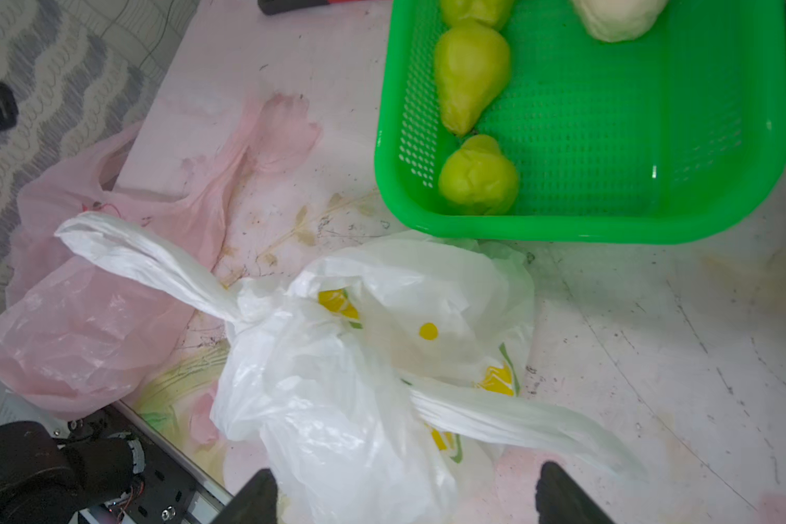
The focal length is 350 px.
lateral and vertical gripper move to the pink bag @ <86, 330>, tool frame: Left: 306 mm, down: 97 mm.
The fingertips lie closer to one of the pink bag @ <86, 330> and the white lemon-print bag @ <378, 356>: the white lemon-print bag.
